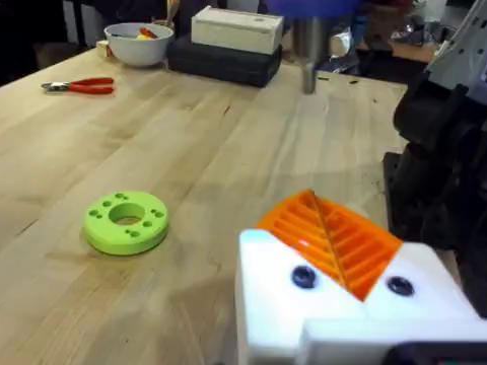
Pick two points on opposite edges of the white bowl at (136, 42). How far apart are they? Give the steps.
Actual span: about 12.7 cm
Edges: (109, 44), (167, 44)
Span in the image = 167 - 109 = 58 px
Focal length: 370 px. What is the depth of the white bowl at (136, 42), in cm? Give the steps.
Distance = focal length * actual span / span in the image = 370 * 12.7 / 58 = 81.0 cm
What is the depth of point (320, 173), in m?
0.529
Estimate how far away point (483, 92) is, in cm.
37.4
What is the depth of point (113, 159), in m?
0.521
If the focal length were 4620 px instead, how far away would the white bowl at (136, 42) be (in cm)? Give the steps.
Distance = focal length * actual span / span in the image = 4620 * 12.7 / 58 = 1011.6 cm
